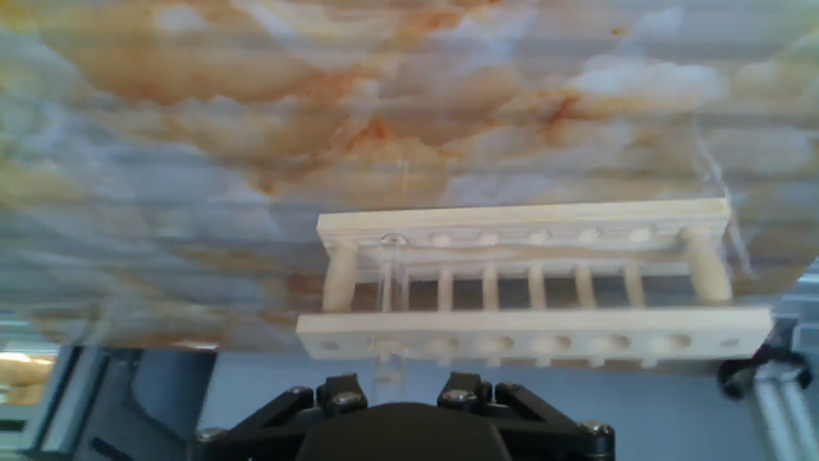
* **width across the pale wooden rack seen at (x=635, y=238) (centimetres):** 8.5
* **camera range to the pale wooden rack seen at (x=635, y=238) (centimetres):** 33.4
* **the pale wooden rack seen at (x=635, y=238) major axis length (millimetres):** 213
